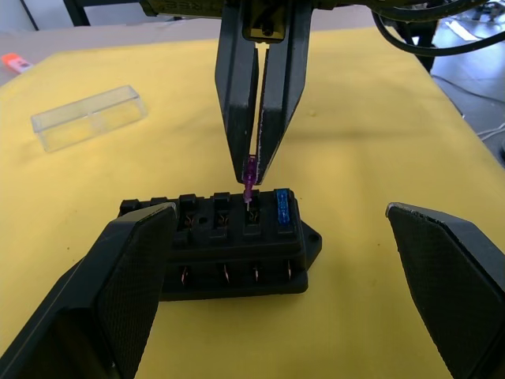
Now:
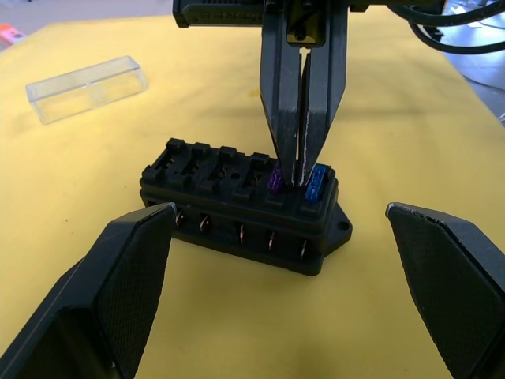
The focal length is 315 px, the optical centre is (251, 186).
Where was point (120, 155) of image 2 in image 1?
[119, 182]
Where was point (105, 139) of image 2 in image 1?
[105, 166]
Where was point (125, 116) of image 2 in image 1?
[124, 143]
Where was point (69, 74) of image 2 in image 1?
[72, 105]
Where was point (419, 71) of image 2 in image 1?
[407, 93]
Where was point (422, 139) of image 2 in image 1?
[409, 160]
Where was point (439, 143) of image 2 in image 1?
[424, 164]
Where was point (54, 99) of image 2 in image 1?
[57, 129]
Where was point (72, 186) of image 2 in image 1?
[74, 214]
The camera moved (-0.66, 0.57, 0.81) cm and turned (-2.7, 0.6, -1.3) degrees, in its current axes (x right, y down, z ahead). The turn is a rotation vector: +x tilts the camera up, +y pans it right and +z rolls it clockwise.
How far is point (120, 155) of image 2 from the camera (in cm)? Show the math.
Same point in image 1: (119, 182)
Lens distortion: small
Corrected for the turn = (119, 182) rotated by (2.7, -0.6, 1.3) degrees = (115, 164)
Disparity in y = 164 - 155 = 9 px, too small to triangulate
Depth: about 21.6 cm
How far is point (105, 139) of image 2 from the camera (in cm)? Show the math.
Same point in image 1: (105, 166)
Lens distortion: small
Corrected for the turn = (105, 166) rotated by (2.7, -0.6, 1.3) degrees = (101, 148)
Disparity in y = 148 - 139 = 9 px, too small to triangulate
Depth: about 23.2 cm
